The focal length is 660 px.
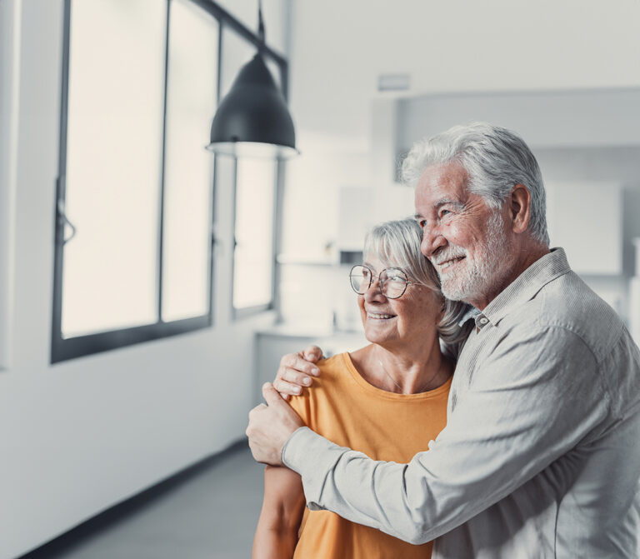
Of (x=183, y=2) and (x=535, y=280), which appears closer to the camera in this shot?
(x=535, y=280)

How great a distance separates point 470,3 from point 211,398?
3.56 meters

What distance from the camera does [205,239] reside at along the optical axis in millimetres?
4590

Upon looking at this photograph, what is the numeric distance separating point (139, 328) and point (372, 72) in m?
2.98

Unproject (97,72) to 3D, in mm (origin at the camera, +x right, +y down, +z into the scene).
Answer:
(-1162, -1081, 3465)

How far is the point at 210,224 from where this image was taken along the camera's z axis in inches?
180

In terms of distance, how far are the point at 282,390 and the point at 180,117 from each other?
10.8 ft

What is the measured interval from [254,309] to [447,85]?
2.31 meters

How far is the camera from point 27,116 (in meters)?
2.78

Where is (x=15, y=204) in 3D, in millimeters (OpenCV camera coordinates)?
(-1266, -312, 2752)

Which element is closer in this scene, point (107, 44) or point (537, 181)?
point (537, 181)

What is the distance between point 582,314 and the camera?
3.32 feet

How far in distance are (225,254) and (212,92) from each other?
113 cm

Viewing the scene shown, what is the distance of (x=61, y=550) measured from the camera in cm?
311

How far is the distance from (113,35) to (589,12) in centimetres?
336

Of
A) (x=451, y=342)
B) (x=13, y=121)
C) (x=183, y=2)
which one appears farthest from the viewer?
(x=183, y=2)

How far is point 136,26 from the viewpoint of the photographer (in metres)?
3.81

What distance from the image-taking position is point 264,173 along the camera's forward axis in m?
5.64

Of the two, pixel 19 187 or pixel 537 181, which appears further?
pixel 19 187

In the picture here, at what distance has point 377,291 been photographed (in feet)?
4.93

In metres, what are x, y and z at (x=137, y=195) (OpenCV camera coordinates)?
(-1.07, -0.49, 3.88)

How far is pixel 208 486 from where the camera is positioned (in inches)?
163

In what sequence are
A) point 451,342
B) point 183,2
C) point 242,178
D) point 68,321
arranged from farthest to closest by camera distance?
point 242,178, point 183,2, point 68,321, point 451,342
